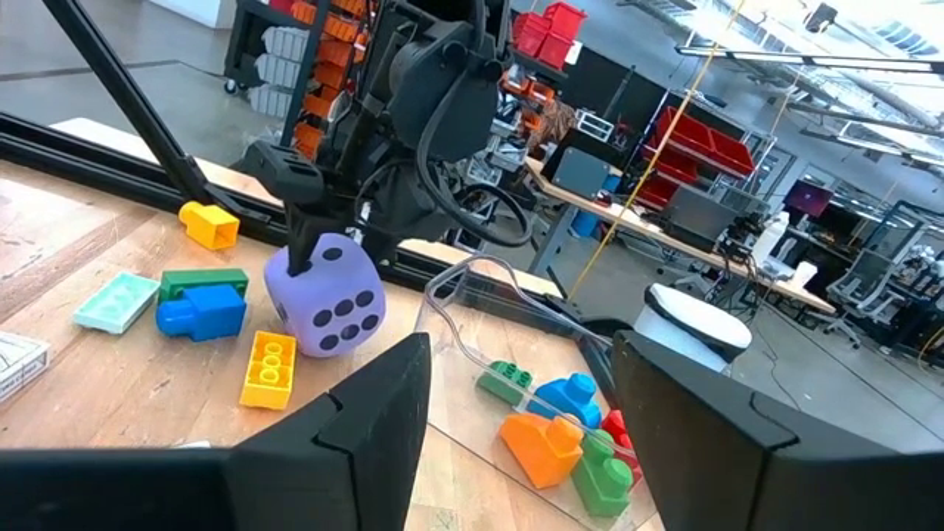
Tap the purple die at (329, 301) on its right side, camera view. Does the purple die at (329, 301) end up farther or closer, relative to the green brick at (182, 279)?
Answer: closer
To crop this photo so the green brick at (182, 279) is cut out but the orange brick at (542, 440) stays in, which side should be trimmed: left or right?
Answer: left
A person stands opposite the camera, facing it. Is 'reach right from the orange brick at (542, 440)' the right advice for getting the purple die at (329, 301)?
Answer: yes
